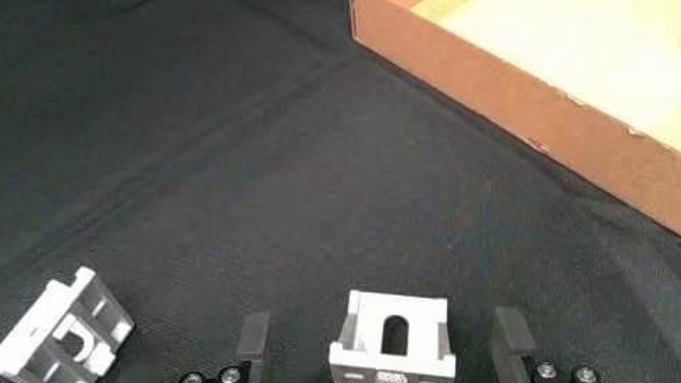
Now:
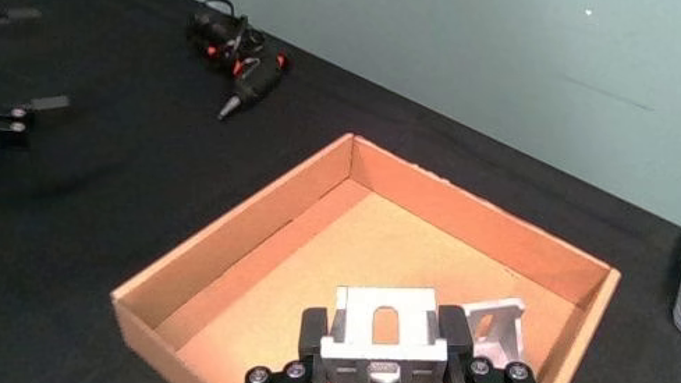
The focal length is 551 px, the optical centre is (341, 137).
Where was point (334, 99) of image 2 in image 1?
out of view
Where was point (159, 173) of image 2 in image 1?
out of view
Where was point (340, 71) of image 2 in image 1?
out of view
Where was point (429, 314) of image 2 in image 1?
on the gripper
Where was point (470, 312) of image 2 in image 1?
out of view
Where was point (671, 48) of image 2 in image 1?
out of view
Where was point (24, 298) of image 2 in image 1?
[251, 9]
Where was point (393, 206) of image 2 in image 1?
out of view
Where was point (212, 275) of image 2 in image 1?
out of view
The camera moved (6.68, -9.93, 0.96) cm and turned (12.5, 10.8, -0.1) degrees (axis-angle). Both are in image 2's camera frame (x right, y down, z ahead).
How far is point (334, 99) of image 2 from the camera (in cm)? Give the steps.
In image 1: out of view, so can't triangulate
Estimated depth ≈ 52.1 cm
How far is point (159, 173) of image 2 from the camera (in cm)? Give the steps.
In image 1: out of view, so can't triangulate
Estimated depth ≈ 41.6 cm
